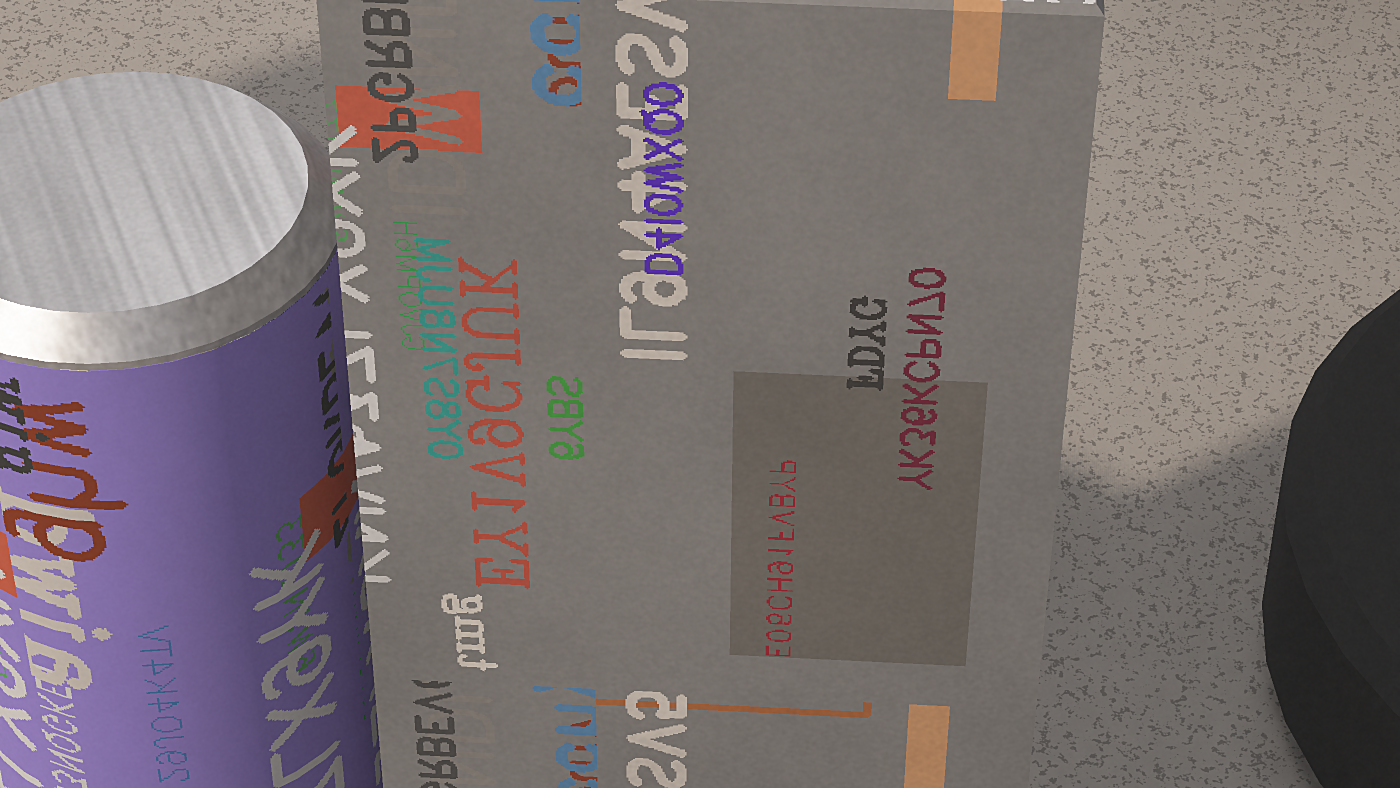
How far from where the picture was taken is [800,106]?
12.84 inches

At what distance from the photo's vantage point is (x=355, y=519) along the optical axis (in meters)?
0.424

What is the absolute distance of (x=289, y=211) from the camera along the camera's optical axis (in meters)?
0.395

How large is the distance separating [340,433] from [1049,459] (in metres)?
0.098

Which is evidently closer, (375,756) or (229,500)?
(229,500)

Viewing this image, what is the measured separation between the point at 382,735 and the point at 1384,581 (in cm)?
16.9

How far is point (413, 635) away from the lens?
1.237ft

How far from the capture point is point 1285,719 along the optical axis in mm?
513

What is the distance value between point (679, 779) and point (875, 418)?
60 millimetres

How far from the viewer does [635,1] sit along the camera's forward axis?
0.319 meters

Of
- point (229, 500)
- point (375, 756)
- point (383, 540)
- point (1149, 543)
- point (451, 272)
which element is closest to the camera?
point (451, 272)

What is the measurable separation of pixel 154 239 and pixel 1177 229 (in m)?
0.261

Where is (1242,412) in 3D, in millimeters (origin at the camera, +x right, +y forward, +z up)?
(90, 571, -3)

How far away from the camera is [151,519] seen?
0.397 m

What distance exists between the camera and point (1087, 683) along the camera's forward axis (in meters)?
0.525

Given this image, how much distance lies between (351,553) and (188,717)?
2.8 centimetres

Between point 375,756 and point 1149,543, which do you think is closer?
point 375,756

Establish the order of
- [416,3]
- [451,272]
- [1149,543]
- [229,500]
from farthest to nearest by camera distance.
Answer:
[1149,543] → [229,500] → [451,272] → [416,3]

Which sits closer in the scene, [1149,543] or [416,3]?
[416,3]

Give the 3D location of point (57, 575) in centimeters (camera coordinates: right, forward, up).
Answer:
(-7.5, 40.4, -2.1)

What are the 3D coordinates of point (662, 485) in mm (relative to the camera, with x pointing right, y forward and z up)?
(-4, 360, -10)

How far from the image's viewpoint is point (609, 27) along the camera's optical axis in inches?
12.66
